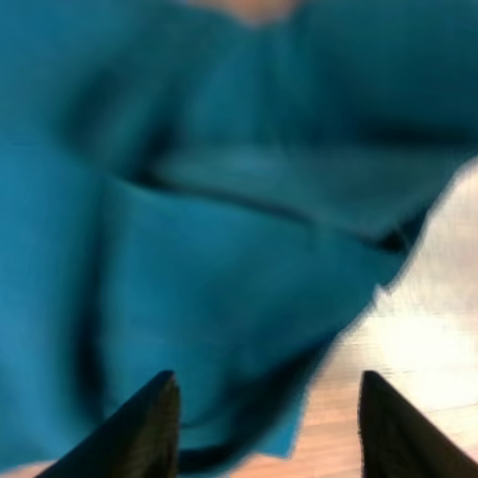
* **distance camera to the blue fabric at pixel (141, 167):** 19.3 centimeters
* **horizontal and vertical TCP correction for the blue fabric:** Left 5.8 centimeters; up 1.6 centimeters
